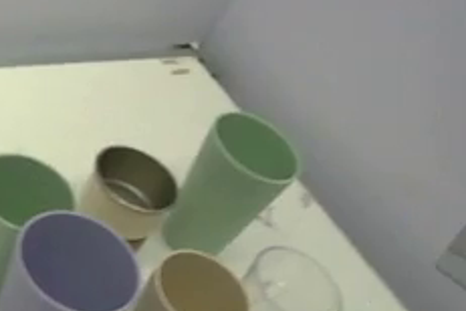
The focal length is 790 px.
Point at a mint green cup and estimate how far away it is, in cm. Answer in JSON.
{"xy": [200, 225], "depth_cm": 71.6}
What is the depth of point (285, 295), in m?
0.71
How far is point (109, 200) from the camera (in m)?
0.64
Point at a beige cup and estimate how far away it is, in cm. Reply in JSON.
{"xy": [200, 285], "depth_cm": 61.5}
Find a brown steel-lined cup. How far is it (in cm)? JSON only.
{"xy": [128, 194], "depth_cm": 70.0}
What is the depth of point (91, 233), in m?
0.54
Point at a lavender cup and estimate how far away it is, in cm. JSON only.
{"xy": [75, 275], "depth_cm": 56.1}
